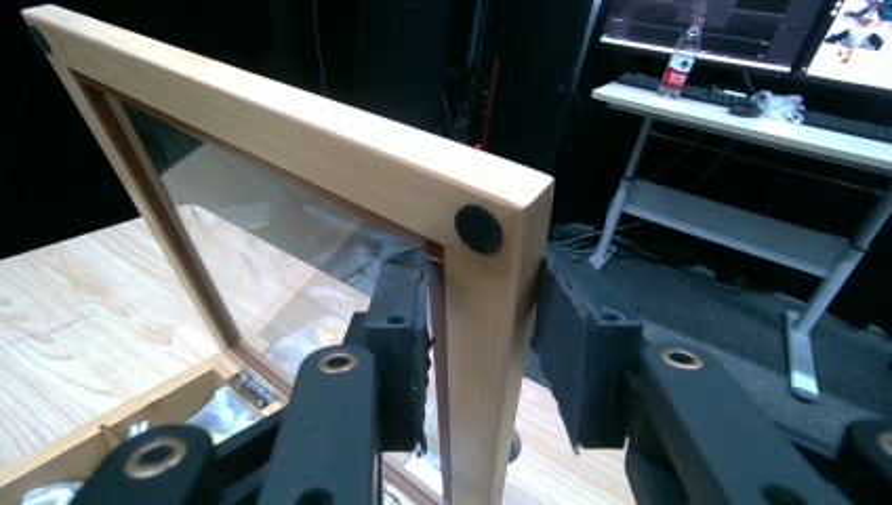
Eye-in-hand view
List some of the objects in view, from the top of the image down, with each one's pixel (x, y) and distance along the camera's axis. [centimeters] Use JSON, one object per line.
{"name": "computer monitor", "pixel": [850, 45], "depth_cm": 129.8}
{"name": "plastic water bottle", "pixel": [680, 64], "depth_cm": 129.7}
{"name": "black keyboard", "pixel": [718, 97], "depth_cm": 137.3}
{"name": "black computer mouse", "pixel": [749, 110], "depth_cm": 128.1}
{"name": "white desk", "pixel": [832, 259], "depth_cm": 152.5}
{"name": "clear plastic packet", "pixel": [226, 413], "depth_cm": 29.8}

